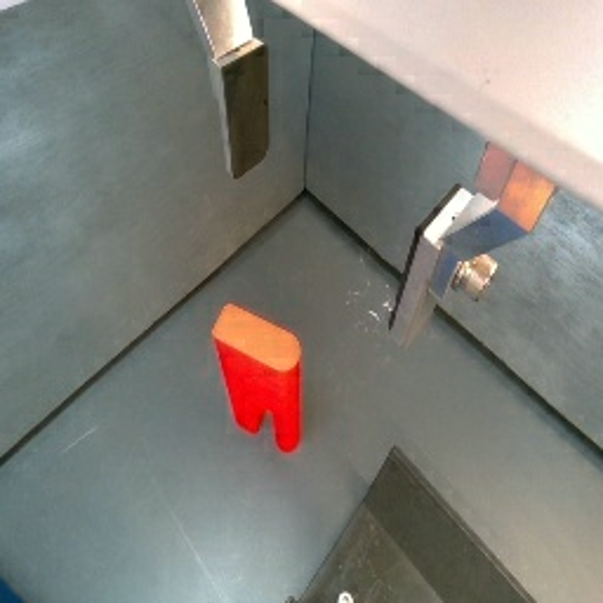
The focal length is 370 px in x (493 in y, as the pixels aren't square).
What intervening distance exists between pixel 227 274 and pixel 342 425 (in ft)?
0.518

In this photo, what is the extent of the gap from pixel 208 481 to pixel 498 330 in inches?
9.94

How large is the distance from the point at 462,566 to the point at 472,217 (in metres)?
0.199

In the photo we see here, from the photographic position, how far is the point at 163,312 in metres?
0.336

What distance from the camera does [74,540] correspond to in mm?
259

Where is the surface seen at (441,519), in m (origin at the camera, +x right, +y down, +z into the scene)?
(0.094, 0.103, 0.233)

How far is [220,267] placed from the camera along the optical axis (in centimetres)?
36.9

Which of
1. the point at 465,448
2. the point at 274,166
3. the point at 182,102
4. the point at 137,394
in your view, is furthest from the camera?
the point at 274,166

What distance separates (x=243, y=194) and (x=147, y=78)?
0.113 m

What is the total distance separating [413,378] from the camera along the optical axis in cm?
31.3

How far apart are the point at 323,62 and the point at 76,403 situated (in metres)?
0.319

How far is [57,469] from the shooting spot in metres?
0.282

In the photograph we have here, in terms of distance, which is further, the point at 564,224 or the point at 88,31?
the point at 88,31

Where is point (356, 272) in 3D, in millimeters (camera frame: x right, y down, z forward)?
(62, -24, 366)

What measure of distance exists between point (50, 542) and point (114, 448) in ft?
0.196

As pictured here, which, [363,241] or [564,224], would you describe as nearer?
[564,224]

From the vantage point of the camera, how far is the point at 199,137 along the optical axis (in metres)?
0.342

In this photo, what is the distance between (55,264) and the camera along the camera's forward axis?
0.954 ft

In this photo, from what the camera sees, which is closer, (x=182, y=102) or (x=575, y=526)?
(x=575, y=526)

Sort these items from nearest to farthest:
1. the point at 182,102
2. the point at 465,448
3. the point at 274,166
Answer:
the point at 465,448 → the point at 182,102 → the point at 274,166

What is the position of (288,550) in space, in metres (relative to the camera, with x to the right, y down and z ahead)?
(-0.004, 0.129, 0.256)

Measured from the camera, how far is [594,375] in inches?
10.60

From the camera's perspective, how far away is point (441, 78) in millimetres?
71
